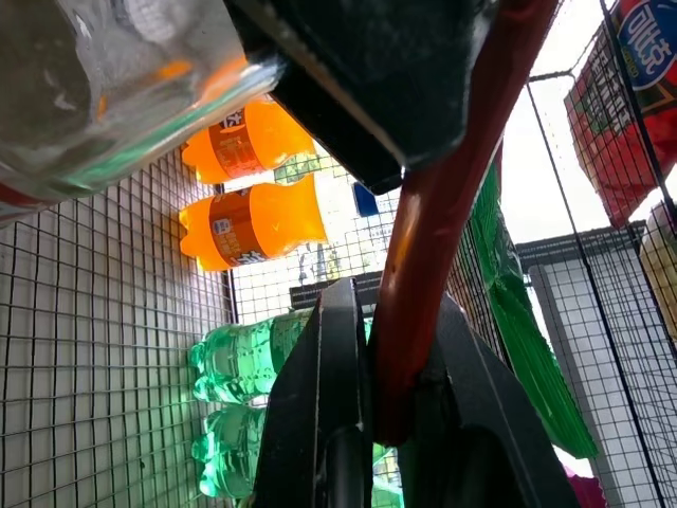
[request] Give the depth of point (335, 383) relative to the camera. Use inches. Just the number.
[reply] 2.4
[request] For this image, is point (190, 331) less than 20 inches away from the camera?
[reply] yes
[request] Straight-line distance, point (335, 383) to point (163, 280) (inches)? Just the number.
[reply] 10.8
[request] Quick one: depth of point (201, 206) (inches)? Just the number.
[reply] 13.2
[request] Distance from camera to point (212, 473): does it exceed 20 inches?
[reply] no
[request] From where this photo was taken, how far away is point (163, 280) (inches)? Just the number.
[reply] 12.0
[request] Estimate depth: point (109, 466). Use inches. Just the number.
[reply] 8.4
